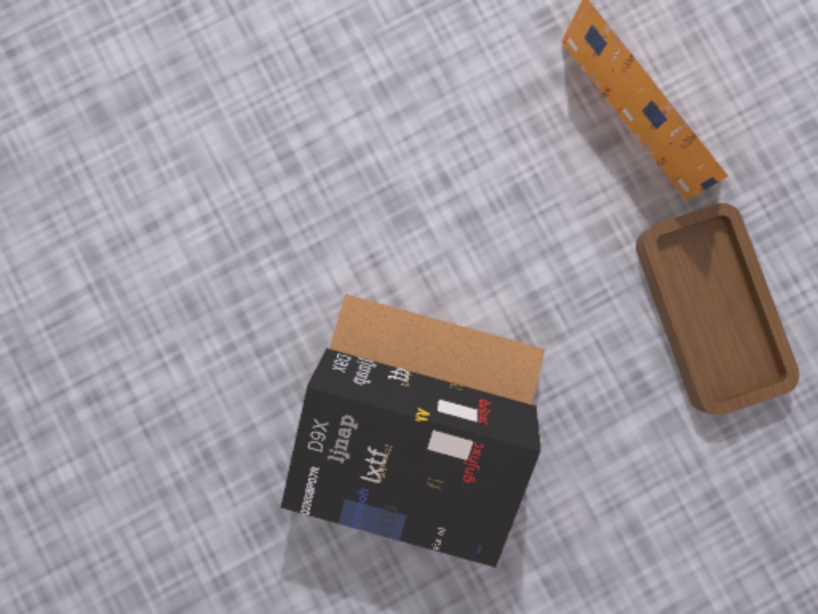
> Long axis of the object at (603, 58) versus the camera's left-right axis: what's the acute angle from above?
53°
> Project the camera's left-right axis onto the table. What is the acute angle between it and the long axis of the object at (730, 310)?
72°
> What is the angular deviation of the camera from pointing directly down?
5°
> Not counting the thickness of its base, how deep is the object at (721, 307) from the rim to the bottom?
0.8 cm
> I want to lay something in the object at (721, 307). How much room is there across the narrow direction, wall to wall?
4.4 cm
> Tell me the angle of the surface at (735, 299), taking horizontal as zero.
0°
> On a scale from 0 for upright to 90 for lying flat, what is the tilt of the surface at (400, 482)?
62°
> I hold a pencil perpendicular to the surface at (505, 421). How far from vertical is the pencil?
62°
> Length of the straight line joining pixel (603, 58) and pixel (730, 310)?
15.9 cm
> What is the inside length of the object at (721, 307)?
9.8 cm
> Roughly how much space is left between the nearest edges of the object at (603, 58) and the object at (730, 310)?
0.8 cm
